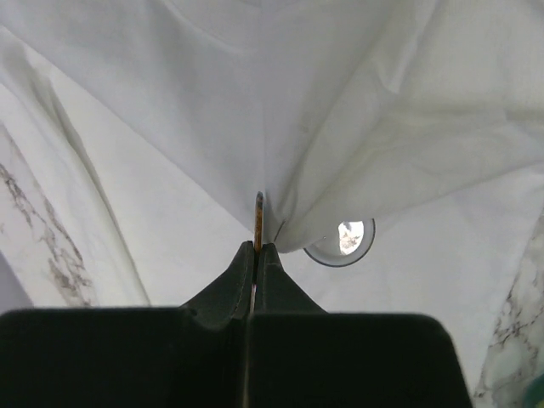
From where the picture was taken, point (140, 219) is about 31 centimetres away.
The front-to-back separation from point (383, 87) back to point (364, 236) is 6 centimetres.
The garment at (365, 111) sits 20 centimetres from the camera.
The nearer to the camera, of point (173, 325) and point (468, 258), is point (173, 325).
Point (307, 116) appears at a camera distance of 21 centimetres.
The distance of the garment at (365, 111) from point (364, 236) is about 10 centimetres.
